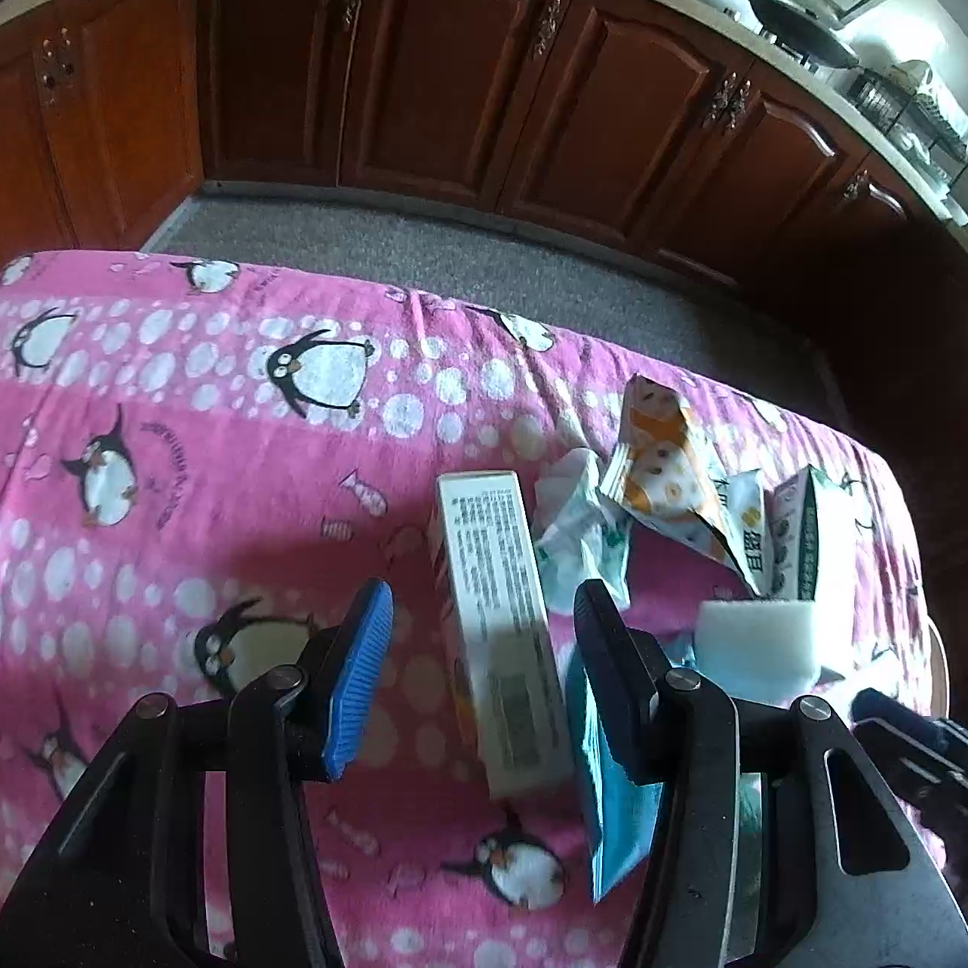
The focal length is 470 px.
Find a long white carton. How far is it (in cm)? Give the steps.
Pixel: (500, 629)
Opposite edges: (458, 640), (547, 623)
Size in the image = √((547 - 458)² + (640 - 623)²) = 91 px
Actual size ≈ 2.7 cm
Depth = focal length × actual size / size in the image = 470 × 2.7 / 91 = 13.9 cm
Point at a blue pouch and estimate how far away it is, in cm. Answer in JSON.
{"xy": [613, 803], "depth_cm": 10.0}
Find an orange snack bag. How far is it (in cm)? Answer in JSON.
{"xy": [662, 471], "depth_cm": 16.7}
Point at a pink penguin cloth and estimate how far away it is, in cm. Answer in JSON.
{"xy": [134, 410], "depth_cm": 17.6}
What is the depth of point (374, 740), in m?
0.15
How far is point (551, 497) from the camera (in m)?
0.18
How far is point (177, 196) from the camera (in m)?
0.80
